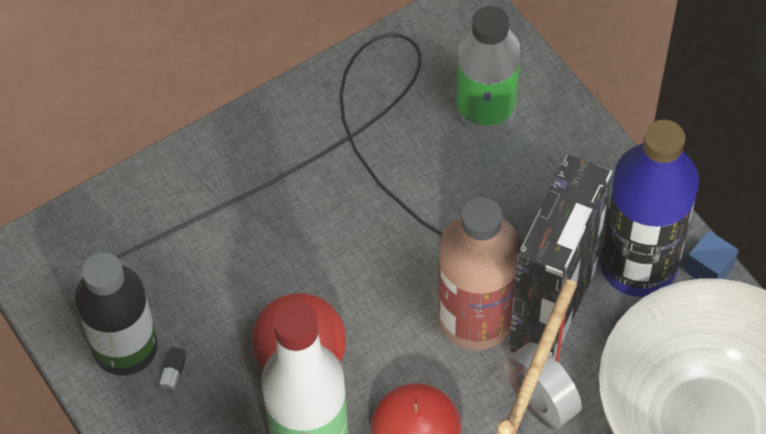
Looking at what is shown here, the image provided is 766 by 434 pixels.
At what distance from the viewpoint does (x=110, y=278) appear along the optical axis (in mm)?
1423

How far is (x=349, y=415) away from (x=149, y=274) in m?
0.21

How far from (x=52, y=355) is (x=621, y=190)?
1.574ft

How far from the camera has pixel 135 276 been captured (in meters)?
1.46

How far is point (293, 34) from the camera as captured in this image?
9.078 feet

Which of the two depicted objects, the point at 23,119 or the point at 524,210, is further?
the point at 23,119

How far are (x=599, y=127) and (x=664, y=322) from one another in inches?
8.55

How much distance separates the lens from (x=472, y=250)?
142.0cm

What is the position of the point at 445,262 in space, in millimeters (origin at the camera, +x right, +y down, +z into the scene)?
(48, 35, 1440)

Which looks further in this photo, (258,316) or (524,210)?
(524,210)

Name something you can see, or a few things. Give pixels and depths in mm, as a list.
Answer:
- bottle (477, 276): 1430 mm

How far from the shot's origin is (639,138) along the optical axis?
8.742 feet

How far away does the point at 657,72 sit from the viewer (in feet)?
8.93

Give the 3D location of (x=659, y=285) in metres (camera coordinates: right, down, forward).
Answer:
(0.227, 0.056, 1.541)

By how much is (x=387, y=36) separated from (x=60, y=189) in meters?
1.06

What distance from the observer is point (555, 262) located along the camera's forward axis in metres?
1.39

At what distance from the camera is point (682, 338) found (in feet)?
4.95
